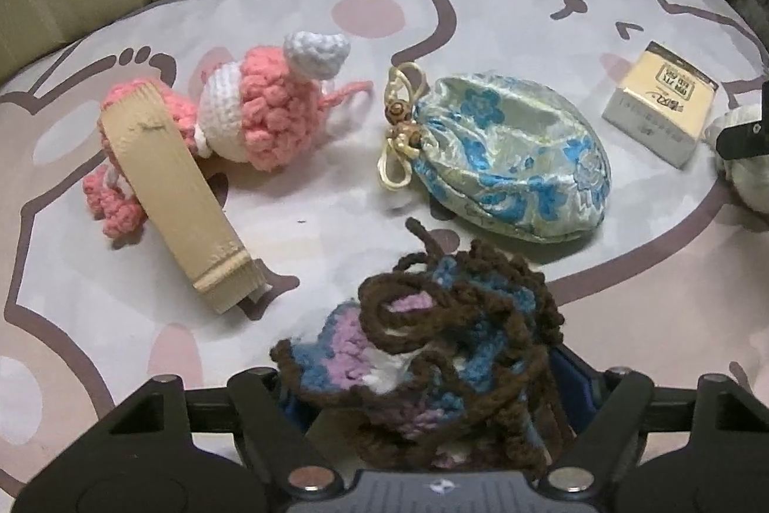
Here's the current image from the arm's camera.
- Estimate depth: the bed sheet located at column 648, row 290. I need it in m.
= 0.183
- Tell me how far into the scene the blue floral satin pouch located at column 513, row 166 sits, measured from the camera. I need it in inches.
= 7.0
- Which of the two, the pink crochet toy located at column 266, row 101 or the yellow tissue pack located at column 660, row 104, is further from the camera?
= yellow tissue pack
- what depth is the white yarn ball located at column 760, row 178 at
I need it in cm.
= 18.9
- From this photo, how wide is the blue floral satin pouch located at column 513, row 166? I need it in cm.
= 9.9
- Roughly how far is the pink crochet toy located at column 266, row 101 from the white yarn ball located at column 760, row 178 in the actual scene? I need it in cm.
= 24.4
